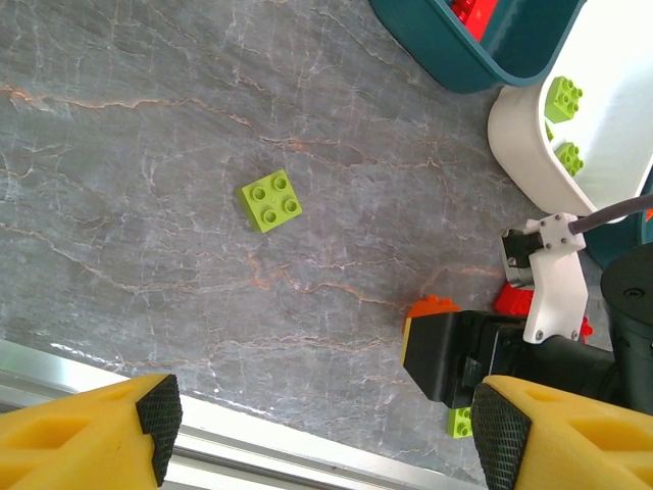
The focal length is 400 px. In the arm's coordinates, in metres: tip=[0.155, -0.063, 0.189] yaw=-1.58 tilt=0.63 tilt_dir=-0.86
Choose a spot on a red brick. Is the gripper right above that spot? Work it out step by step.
Red brick: at (510, 299)
Going straight down, the gripper lands at: (190, 290)
Offset right in the image: about 0.280 m
Offset up in the image: about -0.032 m
Image right, in the arm's axes = (cos(yaw), sin(yaw)) = (cos(-1.58), sin(-1.58)) = (-0.009, -1.000)
Image up, in the arm's axes = (-sin(yaw), cos(yaw)) = (1.000, -0.009)
Move = offset right * image right + offset up * image up = 0.280 * (-0.009, -1.000) + (-0.032) * (1.000, -0.009) = (-0.035, -0.280) m
Goal = tip + move = (0.155, -0.063) + (-0.035, -0.280) = (0.120, -0.343) m
Length of the move = sqrt((-0.035)^2 + (-0.280)^2) = 0.282 m
Lined up (within 0.02 m)? 0.282 >= 0.02, so no
